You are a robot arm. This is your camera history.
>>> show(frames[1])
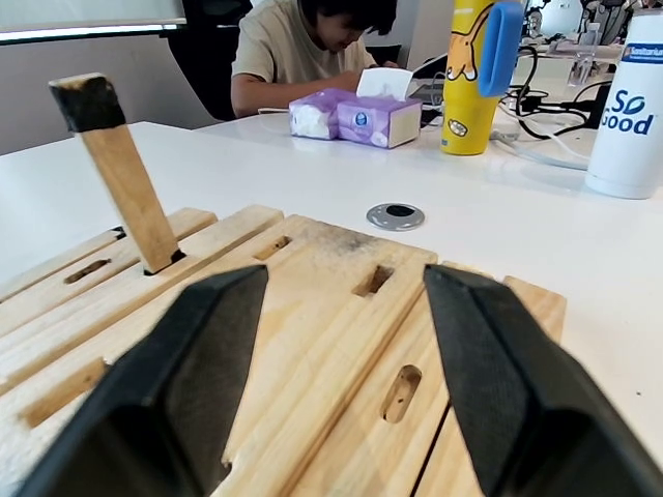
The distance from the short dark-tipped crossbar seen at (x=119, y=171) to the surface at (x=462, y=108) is 0.432 meters.
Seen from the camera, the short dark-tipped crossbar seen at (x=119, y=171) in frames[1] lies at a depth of 0.183 meters.
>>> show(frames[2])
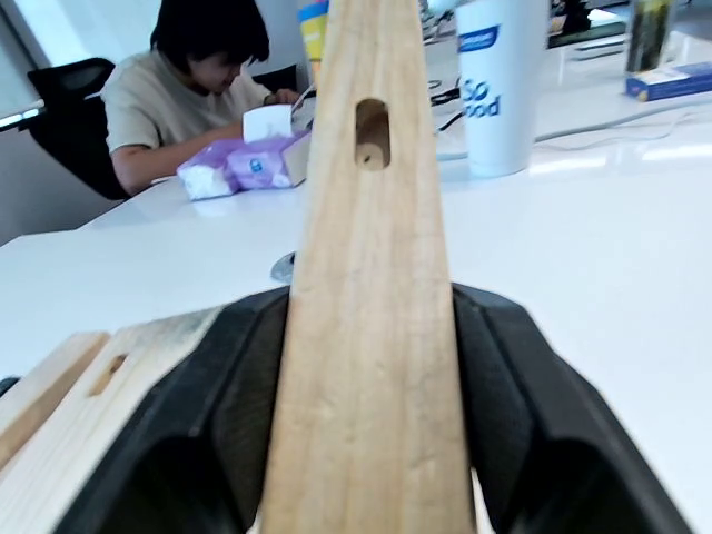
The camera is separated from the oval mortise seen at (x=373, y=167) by 0.106 meters.
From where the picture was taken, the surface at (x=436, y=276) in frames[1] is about 0.092 meters away.
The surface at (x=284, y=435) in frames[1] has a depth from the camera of 0.123 meters.
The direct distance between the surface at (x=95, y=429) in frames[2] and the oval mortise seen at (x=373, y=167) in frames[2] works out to 0.195 meters.
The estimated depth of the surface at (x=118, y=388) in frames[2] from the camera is 0.197 meters.
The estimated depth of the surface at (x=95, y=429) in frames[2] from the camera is 0.176 meters.
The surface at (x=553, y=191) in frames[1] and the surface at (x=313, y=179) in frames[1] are 0.284 meters apart.
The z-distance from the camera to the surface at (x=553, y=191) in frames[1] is 0.355 meters.
